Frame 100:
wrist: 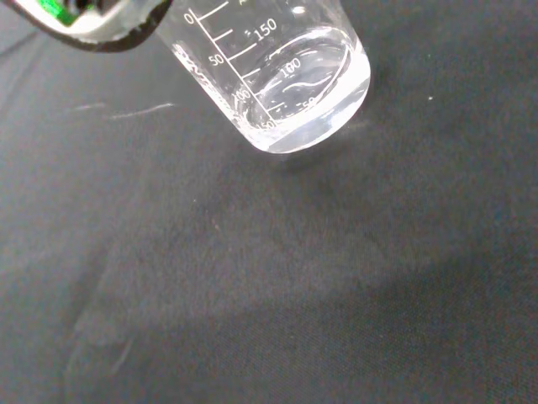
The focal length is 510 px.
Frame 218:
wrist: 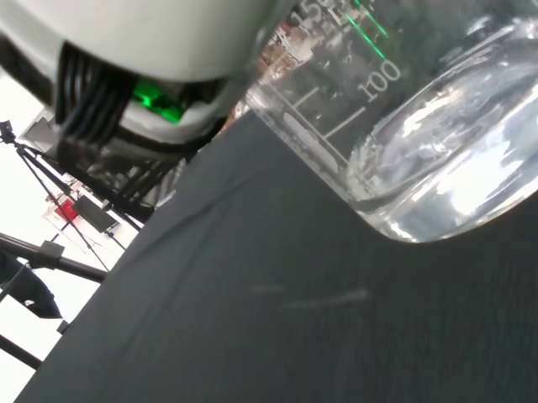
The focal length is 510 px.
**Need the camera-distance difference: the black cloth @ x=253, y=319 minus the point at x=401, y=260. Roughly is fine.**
6 cm.

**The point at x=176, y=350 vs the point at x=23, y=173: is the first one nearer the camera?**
Yes.

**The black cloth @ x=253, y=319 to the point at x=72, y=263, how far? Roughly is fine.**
49 cm.

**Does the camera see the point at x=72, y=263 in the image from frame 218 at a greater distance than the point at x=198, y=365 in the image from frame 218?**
Yes.

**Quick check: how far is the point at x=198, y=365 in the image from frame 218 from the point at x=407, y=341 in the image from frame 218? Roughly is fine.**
15 cm.

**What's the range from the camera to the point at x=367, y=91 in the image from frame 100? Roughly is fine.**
21 cm.

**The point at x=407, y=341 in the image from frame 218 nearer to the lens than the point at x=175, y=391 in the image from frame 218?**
Yes.

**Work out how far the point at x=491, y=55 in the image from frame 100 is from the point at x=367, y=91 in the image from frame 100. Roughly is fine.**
5 cm.

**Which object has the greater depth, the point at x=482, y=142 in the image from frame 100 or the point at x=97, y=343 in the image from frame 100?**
The point at x=97, y=343 in the image from frame 100.

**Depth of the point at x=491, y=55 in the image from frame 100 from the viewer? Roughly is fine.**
19 cm.

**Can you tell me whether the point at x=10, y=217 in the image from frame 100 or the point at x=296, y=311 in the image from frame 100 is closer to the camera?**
The point at x=296, y=311 in the image from frame 100.

